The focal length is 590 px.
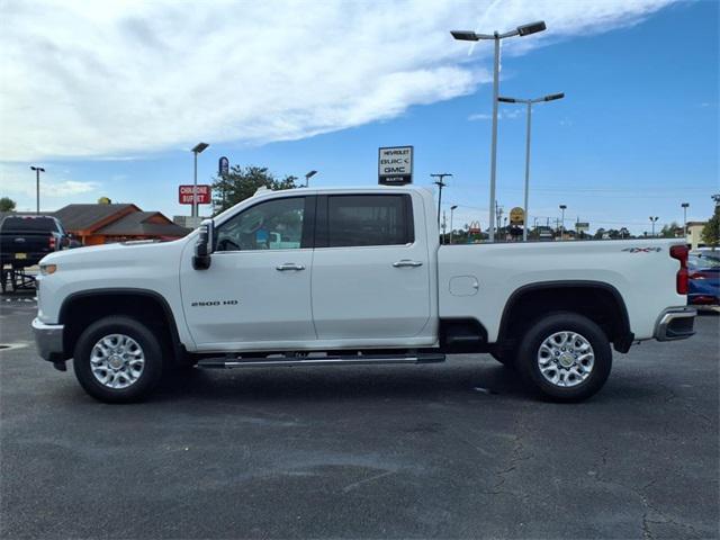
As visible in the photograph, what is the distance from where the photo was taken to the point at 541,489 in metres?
3.74

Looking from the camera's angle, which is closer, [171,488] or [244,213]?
[171,488]

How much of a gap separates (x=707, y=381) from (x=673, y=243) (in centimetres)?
202

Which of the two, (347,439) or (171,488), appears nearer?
(171,488)

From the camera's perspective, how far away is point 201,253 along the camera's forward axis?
5367 millimetres

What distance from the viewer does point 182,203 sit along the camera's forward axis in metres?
25.7

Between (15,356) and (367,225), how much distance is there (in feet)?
18.2

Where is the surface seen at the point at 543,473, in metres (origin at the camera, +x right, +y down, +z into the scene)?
(1.24, 1.37, 4.00)

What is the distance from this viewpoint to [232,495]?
3.66 meters

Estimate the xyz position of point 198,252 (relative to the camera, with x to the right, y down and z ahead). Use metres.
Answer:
(-1.46, -0.16, 5.37)

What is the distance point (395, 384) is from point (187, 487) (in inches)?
121

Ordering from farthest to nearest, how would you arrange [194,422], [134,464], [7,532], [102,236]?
[102,236] → [194,422] → [134,464] → [7,532]

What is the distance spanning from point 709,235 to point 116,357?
2491 inches

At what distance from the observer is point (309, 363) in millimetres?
5395

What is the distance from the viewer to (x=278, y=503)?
3549 mm

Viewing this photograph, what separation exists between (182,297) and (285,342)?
3.40 feet

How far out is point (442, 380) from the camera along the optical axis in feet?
21.8

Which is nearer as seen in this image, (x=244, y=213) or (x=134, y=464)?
(x=134, y=464)

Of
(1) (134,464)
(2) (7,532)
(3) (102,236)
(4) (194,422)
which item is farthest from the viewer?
(3) (102,236)

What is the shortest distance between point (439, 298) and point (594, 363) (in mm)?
1564

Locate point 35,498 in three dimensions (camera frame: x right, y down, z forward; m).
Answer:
(-1.99, 1.41, 3.64)

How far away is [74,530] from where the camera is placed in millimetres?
3244

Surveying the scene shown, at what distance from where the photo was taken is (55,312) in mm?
5535
